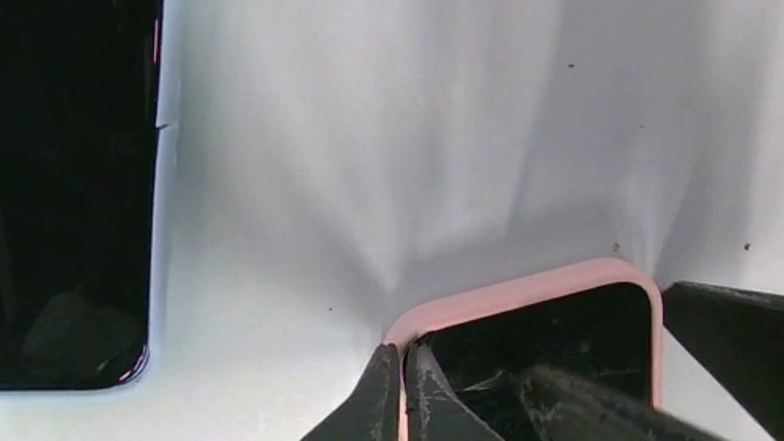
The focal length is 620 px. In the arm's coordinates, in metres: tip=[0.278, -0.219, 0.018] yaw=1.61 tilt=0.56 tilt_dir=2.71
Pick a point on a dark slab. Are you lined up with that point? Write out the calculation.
Dark slab: pixel (32, 144)
Going straight down, the gripper lands at: (392, 340)
Gap right in the picture: about -0.070 m
Gap up in the picture: about 0.056 m
Picture right, in the arm's axes = (cos(yaw), sin(yaw)) = (cos(1.61), sin(1.61)) = (-0.039, 0.999)
Picture up, in the arm's axes = (-sin(yaw), cos(yaw)) = (-0.999, -0.039)
Move = gap right * picture right + gap up * picture up = -0.070 * (-0.039, 0.999) + 0.056 * (-0.999, -0.039) = (-0.053, -0.072) m
New position = tip + move = (0.278, -0.219) + (-0.053, -0.072) = (0.225, -0.291) m
Length of the move = sqrt((-0.053)^2 + (-0.072)^2) = 0.089 m
Lined up (within 0.02 m)? 0.089 >= 0.02, so no
